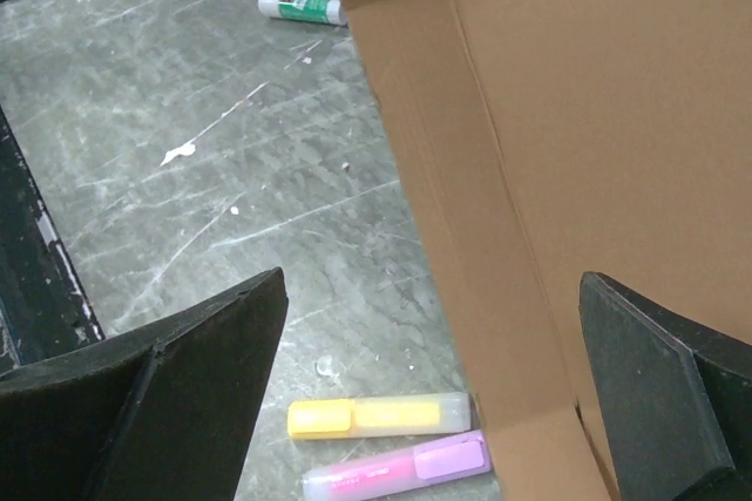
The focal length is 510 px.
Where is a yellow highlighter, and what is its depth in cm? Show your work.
Location: (426, 414)
Edges: (378, 397), (380, 436)
Apparent size = √((380 - 378)² + (436 - 397)²) = 39 px
Physical size ≈ 2.3 cm
Distance from the camera = focal length · physical size / apparent size = 510 · 2.3 / 39 = 30.1 cm
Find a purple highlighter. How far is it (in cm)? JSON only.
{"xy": [447, 459], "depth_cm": 30.1}
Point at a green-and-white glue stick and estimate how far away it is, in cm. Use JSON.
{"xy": [295, 7], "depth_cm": 43.6}
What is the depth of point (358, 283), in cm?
36.1
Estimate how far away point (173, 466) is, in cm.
9.0
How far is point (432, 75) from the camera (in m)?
0.270
